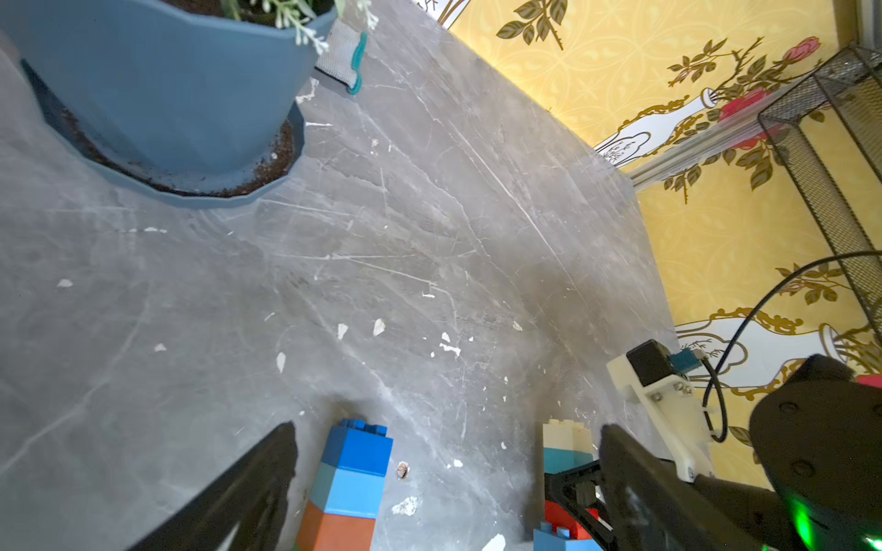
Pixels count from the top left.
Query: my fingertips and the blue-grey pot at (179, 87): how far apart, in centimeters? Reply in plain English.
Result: Right now, the blue-grey pot is 16.3 cm from the gripper tips.
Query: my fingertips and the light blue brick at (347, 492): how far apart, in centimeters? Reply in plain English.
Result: Right now, the light blue brick at (347, 492) is 11.0 cm from the gripper tips.
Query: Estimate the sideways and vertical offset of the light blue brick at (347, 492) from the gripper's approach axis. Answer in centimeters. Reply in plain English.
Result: The in-plane displacement from the gripper axis to the light blue brick at (347, 492) amounts to 5.2 cm left and 9.0 cm down.
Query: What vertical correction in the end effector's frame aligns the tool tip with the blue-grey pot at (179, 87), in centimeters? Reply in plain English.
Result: The gripper's vertical error to the blue-grey pot at (179, 87), expressed in its own frame, is 9.3 cm up.
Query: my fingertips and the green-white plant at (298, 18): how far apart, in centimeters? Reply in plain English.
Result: Right now, the green-white plant at (298, 18) is 16.0 cm from the gripper tips.
